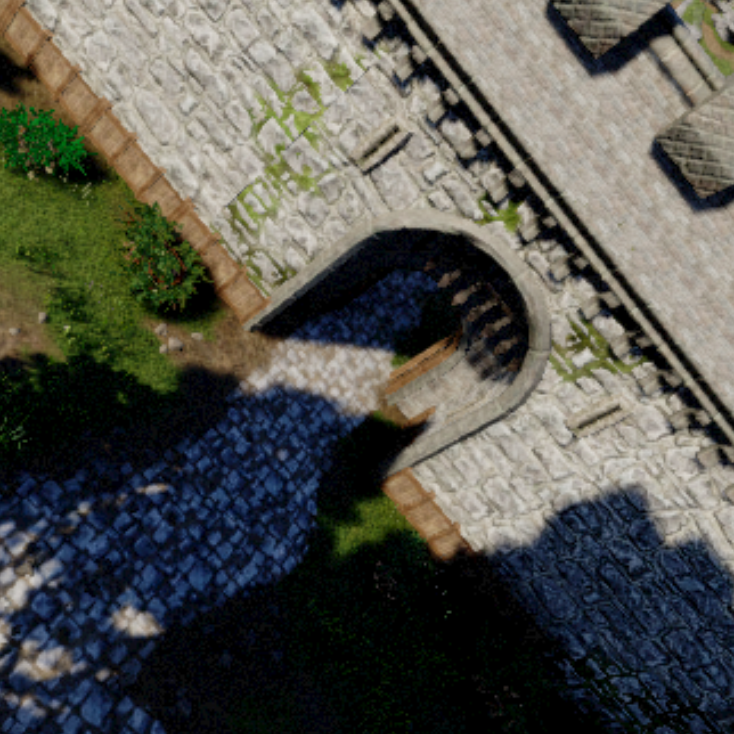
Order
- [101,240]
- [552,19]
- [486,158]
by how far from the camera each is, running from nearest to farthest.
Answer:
[552,19] → [486,158] → [101,240]

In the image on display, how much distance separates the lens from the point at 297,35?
14.1 metres

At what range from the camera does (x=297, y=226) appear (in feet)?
53.7

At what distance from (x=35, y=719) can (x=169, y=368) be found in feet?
22.2

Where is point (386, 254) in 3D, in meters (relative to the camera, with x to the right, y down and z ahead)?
(0.54, -3.03, 18.68)

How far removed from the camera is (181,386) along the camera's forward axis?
16.1m

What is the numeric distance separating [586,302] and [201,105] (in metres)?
9.39

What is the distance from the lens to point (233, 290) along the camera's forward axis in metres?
17.8

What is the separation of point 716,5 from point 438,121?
33.2 meters

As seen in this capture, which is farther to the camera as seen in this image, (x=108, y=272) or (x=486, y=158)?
(x=108, y=272)

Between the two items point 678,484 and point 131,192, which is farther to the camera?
point 131,192

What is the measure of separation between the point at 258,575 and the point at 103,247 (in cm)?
776

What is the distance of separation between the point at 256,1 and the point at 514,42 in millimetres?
5536

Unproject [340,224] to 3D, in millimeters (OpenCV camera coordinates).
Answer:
(-548, -3238, 15886)

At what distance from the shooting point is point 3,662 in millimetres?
11745

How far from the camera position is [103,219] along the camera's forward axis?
1656 centimetres

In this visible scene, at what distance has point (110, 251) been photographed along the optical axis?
16.3m

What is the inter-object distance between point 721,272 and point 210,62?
36.7 feet

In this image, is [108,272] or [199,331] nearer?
[108,272]

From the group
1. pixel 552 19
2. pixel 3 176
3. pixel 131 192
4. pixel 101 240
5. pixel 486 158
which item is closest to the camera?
pixel 552 19

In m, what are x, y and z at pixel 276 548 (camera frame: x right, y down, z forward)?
(-1.83, 3.64, 16.05)

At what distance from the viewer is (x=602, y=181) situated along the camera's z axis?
1272 cm

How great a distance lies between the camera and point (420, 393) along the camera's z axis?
67.1 feet
